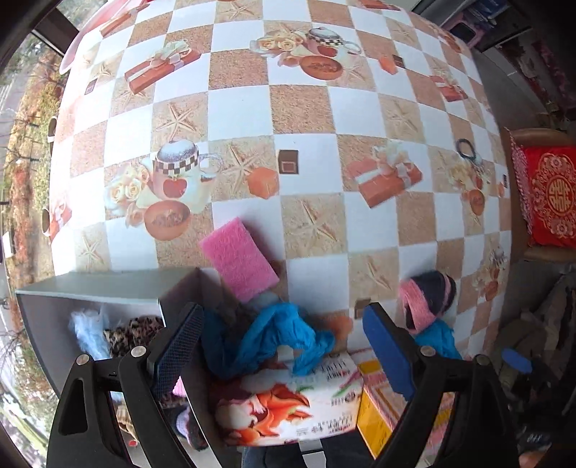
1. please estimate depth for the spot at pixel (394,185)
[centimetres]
The spot at pixel (394,185) sits about 22 centimetres away.
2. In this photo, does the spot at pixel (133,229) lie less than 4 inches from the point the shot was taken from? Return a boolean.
false
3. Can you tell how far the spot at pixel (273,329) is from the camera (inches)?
It's roughly 8 inches from the lens.
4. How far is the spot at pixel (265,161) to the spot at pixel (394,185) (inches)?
6 inches or so.
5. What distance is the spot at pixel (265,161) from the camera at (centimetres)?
It's roughly 20 centimetres from the lens.
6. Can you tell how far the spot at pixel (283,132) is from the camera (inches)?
The camera is 8 inches from the spot at pixel (283,132).
